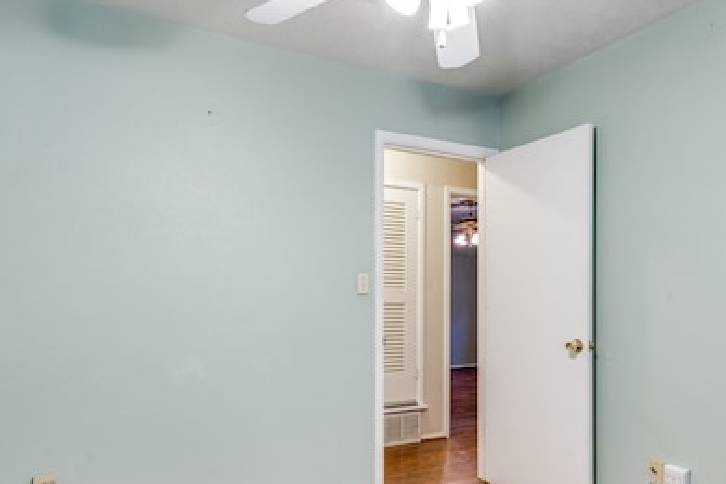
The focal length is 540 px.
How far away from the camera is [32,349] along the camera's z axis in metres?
2.11

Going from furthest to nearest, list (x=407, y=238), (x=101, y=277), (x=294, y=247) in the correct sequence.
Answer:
(x=407, y=238) → (x=294, y=247) → (x=101, y=277)

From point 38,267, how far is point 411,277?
8.71 feet

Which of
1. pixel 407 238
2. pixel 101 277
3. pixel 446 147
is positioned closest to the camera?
pixel 101 277

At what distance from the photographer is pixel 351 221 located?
2.85 meters

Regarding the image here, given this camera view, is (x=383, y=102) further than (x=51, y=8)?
Yes

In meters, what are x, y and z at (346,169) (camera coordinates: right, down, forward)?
(-0.09, -0.37, 2.87)

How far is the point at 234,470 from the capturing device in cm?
243

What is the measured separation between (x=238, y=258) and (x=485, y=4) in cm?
154

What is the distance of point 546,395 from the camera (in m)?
2.76

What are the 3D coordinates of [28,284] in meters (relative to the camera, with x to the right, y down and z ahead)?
(-1.34, 0.18, 2.13)

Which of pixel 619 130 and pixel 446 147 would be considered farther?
pixel 446 147

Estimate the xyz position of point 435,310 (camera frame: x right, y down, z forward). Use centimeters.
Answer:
(58, 56, 427)

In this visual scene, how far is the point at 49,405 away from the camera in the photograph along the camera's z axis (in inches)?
83.1

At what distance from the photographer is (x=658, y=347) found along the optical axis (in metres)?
2.37

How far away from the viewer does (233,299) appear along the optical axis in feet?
8.27

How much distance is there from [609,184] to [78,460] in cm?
272

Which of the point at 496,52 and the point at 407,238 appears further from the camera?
the point at 407,238

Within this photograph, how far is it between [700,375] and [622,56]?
4.95 ft

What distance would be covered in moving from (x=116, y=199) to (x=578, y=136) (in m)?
2.20

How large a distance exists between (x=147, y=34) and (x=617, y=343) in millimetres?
2589

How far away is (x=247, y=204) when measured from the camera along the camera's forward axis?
8.55 ft

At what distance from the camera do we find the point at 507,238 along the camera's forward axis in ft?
10.2
